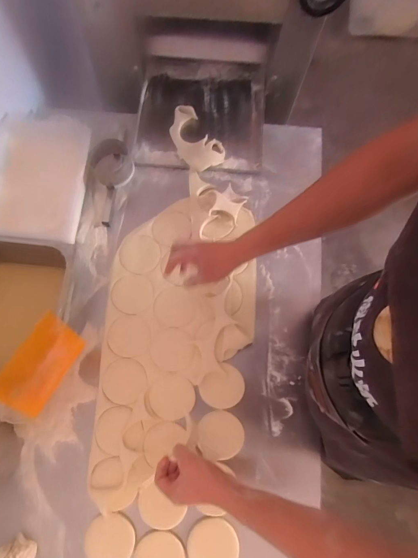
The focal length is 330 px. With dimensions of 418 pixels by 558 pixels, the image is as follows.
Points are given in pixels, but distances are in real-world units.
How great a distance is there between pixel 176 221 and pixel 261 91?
0.468 meters

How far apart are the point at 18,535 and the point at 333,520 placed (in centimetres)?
57.8

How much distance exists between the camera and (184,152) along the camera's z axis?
880 mm

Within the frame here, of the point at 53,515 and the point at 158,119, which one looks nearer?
the point at 53,515

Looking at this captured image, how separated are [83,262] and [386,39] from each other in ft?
7.947

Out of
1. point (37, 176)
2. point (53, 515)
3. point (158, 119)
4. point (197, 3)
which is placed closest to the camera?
point (53, 515)

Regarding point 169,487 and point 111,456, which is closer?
point 169,487

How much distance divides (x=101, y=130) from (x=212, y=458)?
2.973 feet

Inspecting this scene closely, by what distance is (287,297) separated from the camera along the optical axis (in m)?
0.811

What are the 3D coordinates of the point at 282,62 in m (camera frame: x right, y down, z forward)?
(0.179, -0.539, 0.931)

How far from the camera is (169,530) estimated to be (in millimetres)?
573

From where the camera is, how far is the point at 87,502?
578 millimetres

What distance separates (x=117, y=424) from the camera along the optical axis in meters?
0.634

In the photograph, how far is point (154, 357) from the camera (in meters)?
0.702

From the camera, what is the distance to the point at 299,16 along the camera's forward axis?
2.767 feet

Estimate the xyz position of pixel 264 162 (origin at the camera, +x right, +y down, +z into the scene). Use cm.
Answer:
(14.0, -29.8, 92.9)

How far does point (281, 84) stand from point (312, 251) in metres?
0.483

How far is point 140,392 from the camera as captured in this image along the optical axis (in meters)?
0.668

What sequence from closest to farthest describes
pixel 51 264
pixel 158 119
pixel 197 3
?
1. pixel 51 264
2. pixel 197 3
3. pixel 158 119

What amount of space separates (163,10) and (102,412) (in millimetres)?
924

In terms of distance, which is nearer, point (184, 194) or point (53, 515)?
point (53, 515)

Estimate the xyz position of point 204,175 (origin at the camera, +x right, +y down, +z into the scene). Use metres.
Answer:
(-0.019, -0.264, 0.901)

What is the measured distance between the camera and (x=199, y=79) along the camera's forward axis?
3.334 ft
